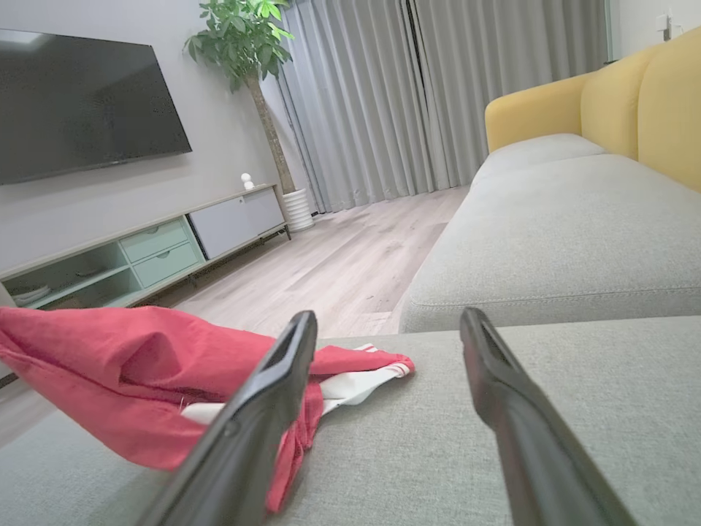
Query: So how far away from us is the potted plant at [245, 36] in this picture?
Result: 304 cm
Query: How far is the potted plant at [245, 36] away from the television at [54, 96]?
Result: 153 cm
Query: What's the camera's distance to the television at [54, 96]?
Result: 206 cm
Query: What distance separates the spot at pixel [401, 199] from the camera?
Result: 368 cm
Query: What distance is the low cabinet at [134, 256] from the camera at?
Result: 204 cm
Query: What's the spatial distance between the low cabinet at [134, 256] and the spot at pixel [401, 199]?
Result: 243 cm
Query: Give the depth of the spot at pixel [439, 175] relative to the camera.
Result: 356 cm
